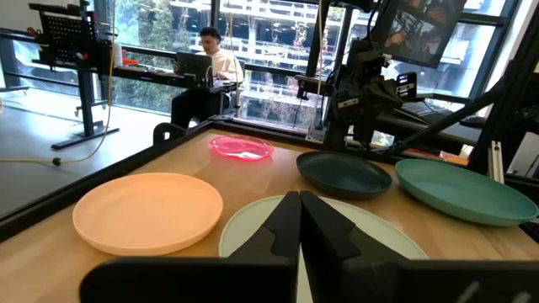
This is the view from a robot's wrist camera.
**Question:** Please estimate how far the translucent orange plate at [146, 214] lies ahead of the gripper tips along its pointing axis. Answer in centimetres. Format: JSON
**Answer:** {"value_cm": 23.8}

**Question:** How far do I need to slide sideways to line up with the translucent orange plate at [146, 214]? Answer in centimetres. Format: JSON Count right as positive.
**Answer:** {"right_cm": -18.9}

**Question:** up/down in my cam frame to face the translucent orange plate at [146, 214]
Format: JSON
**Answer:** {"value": "down"}

